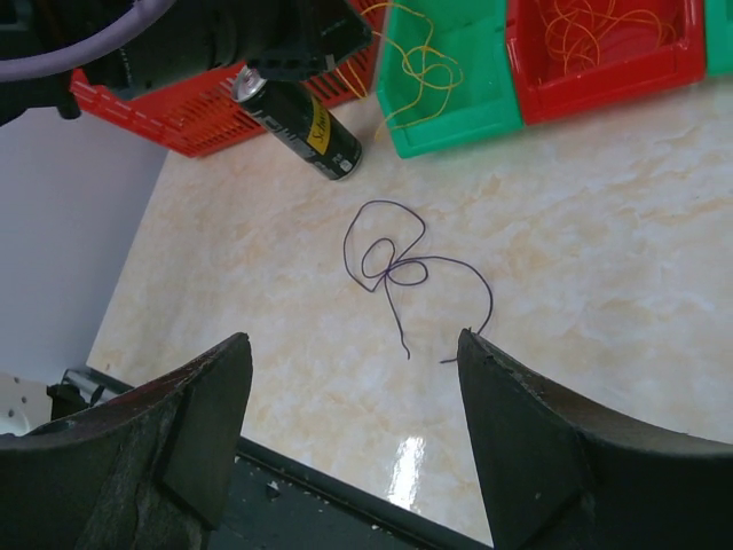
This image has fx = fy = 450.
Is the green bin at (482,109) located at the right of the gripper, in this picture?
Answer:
Yes
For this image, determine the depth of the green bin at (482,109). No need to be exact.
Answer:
38 centimeters
